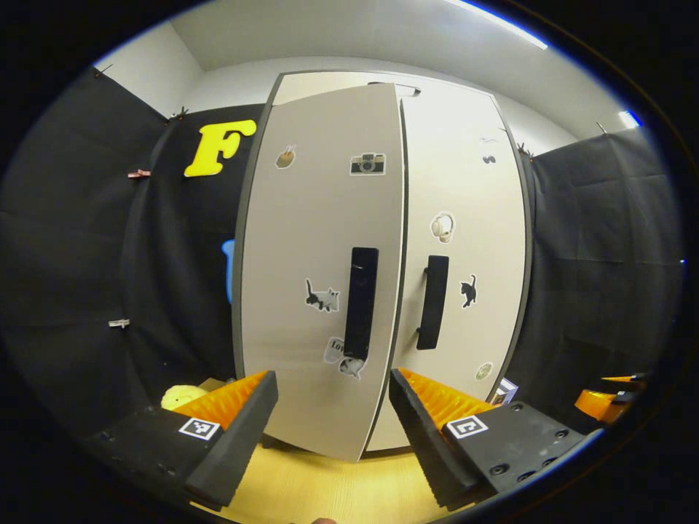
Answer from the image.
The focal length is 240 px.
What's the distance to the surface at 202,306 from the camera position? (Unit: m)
roughly 0.712m
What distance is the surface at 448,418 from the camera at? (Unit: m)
roughly 0.079m
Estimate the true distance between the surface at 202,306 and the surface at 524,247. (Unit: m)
roughly 0.935m
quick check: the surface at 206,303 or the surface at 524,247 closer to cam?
the surface at 524,247
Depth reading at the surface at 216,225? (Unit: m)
roughly 0.732m
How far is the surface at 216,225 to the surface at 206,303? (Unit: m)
roughly 0.323m
